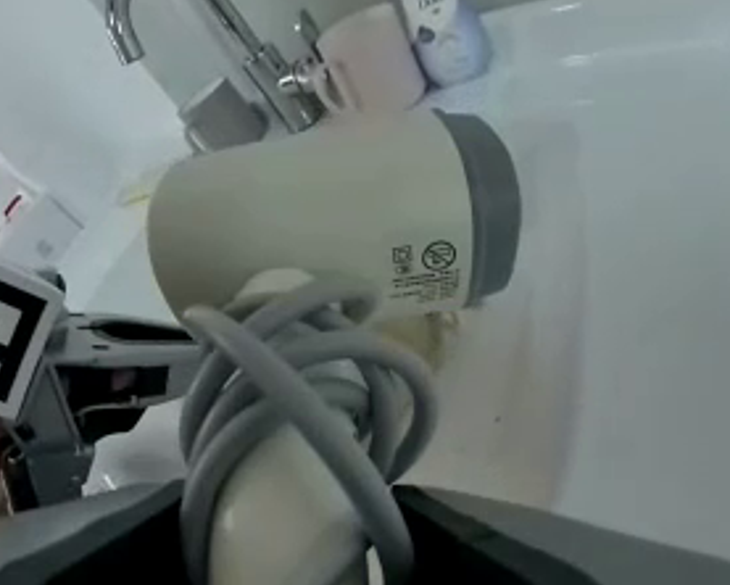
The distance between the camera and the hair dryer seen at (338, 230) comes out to 10.9 cm.
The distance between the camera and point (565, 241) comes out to 26.4 cm.
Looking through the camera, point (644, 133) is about 25.7 cm away.
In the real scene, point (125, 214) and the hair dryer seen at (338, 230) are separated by 69.9 cm, point to point.
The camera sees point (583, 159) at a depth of 26.7 cm.
